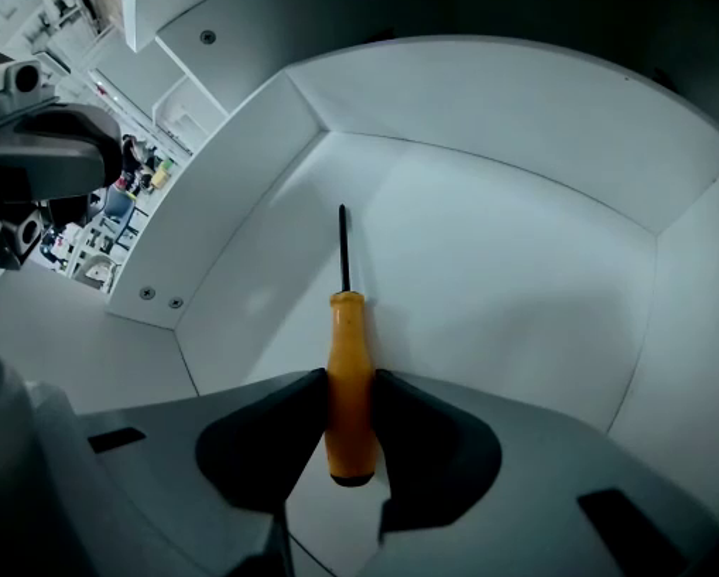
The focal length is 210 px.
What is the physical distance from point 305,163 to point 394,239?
142 mm

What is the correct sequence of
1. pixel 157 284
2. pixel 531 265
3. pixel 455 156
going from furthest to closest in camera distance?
pixel 157 284 → pixel 455 156 → pixel 531 265

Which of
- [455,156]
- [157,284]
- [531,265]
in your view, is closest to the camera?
[531,265]

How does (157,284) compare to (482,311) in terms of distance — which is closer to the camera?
(482,311)

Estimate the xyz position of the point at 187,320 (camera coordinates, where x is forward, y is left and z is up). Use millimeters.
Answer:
(185, 178, -36)

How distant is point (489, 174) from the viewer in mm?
123

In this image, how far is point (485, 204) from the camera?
119 millimetres

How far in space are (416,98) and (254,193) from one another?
173 millimetres

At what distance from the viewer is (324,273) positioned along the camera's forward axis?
14.6 centimetres

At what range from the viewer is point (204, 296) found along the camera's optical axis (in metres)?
0.186

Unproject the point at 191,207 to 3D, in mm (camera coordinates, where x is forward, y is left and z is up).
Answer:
(152, 150, 70)

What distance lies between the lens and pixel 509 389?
3.47 inches

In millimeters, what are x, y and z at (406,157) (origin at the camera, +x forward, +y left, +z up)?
(154, -39, 106)

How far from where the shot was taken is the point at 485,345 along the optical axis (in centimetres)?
9.9

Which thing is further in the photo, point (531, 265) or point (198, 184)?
point (198, 184)

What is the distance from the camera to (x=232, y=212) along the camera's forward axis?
0.187 meters

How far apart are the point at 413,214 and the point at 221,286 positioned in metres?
0.180

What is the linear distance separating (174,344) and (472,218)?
0.930 ft

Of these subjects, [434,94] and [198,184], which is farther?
[198,184]

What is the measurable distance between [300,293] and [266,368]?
58mm

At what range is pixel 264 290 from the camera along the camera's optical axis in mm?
160

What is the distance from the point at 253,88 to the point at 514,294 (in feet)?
0.944

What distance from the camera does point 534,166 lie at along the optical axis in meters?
0.102
